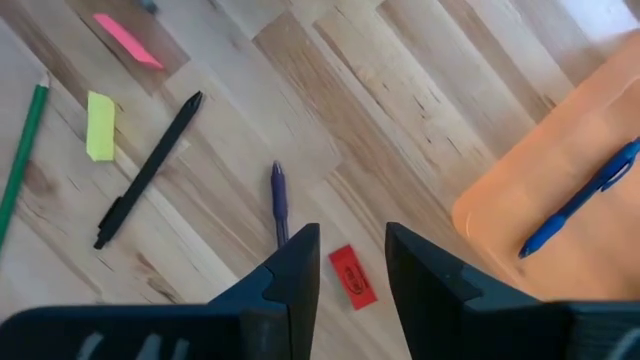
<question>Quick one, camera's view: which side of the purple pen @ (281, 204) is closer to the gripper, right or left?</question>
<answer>Right</answer>
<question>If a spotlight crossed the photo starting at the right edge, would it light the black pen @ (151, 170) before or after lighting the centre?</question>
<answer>After</answer>
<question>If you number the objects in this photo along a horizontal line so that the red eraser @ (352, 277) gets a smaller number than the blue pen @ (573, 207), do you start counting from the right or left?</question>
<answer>Left</answer>
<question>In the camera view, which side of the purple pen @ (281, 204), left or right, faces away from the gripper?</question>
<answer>Left</answer>
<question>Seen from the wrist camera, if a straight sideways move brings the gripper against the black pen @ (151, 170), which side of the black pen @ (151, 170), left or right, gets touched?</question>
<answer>Right</answer>
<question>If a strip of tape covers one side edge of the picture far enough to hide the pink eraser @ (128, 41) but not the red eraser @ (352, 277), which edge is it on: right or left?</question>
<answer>Left</answer>
